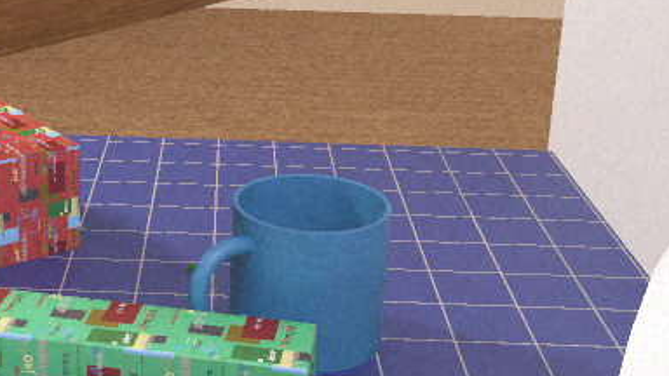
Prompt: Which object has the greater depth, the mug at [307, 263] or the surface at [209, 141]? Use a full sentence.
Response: Comparing how far the mug at [307, 263] and the surface at [209, 141] are from the camera, the farther is the surface at [209, 141].

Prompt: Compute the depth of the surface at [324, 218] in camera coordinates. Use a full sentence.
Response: The estimated depth of the surface at [324, 218] from the camera is 69.0 cm.

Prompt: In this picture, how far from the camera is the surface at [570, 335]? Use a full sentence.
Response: Along the camera's viewing axis, the surface at [570, 335] is 69.6 cm out.

